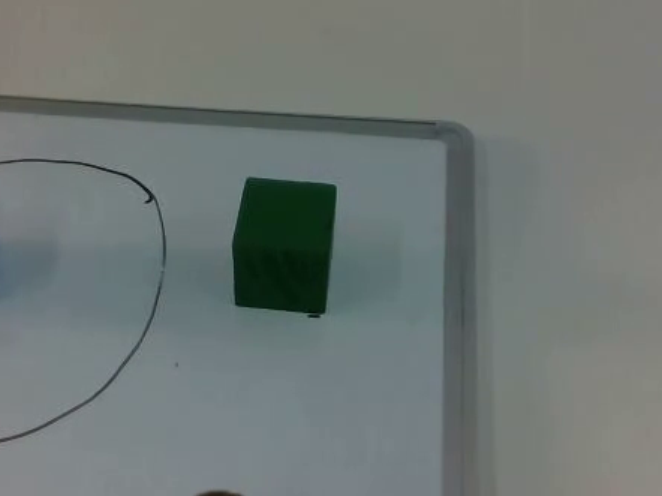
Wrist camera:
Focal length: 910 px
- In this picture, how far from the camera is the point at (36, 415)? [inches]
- 17.1 inches
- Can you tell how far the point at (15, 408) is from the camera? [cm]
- 43.7 centimetres
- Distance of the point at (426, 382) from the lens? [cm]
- 45.4 centimetres
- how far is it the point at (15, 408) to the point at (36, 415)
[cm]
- 1.2 centimetres
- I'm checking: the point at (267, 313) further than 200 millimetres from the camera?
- yes
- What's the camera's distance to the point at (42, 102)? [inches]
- 23.9 inches
